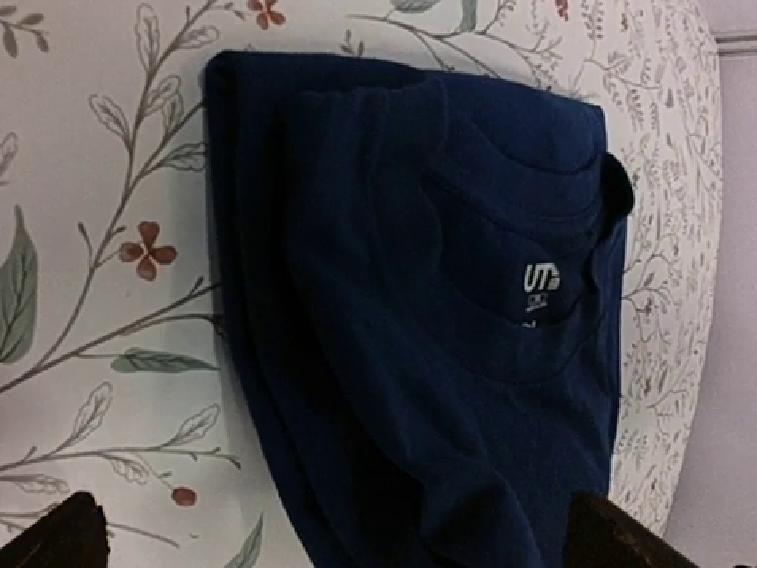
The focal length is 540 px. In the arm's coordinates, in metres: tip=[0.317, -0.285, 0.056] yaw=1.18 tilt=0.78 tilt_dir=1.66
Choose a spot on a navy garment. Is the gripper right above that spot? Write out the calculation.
Navy garment: at (422, 224)
Going straight down, the gripper lands at: (192, 430)
Offset right in the image ≈ 0.069 m
Offset up in the image ≈ 0.053 m
Image right, in the arm's axes = (cos(yaw), sin(yaw)) = (cos(1.18), sin(1.18)) = (0.381, 0.925)
Image up, in the arm's axes = (-sin(yaw), cos(yaw)) = (-0.925, 0.381)
Move = offset right × image right + offset up × image up = 0.069 × (0.381, 0.925) + 0.053 × (-0.925, 0.381) = (-0.023, 0.084) m
Goal = tip + move = (0.317, -0.285) + (-0.023, 0.084) = (0.294, -0.201) m
Length of the move = √((-0.023)² + 0.084²) = 0.087 m
Lined up (within 0.02 m)? 0.087 ≥ 0.02, so no
